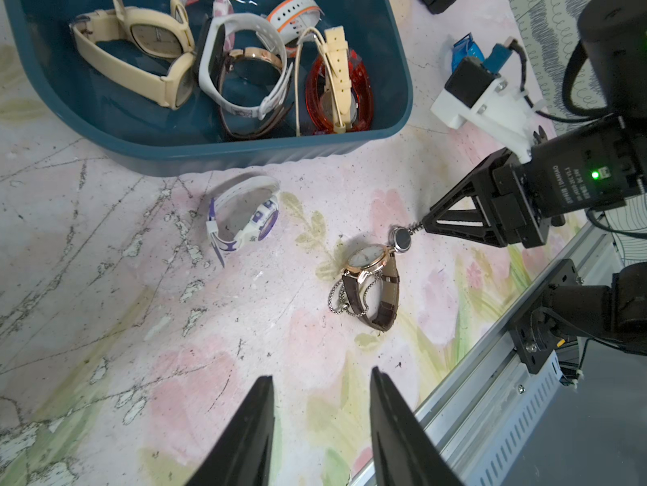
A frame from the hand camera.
**Question:** How far does the camera sit from the surface at column 269, row 108?
**Answer:** 19.7 cm.

**Question:** Camera-to-surface at column 481, row 118 range?
**Answer:** 22.9 cm.

**Question:** Does the camera see the surface at column 249, row 410 from a shorter distance than the surface at column 594, row 57?
**Answer:** Yep.

**Question:** Which one's nearer, the surface at column 393, row 302 or the surface at column 557, row 272?
**Answer:** The surface at column 393, row 302.

**Question:** Depth estimate for the surface at column 359, row 228, please.
**Answer:** 26.7 cm.

**Question:** Work out how far the surface at column 481, row 118 is from the surface at column 359, row 228.
**Answer:** 13.6 cm.

